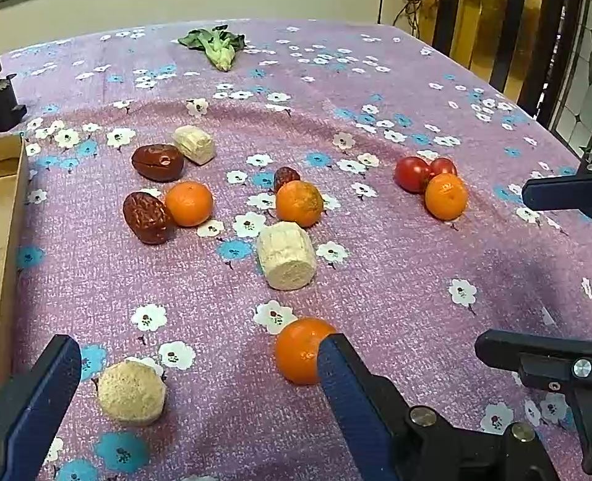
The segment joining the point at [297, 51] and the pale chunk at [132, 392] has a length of 570 millimeters.
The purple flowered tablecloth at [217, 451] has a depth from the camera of 154 millimeters.
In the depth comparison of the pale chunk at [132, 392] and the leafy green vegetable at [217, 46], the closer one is the pale chunk.
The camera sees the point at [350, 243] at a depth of 266 millimeters.
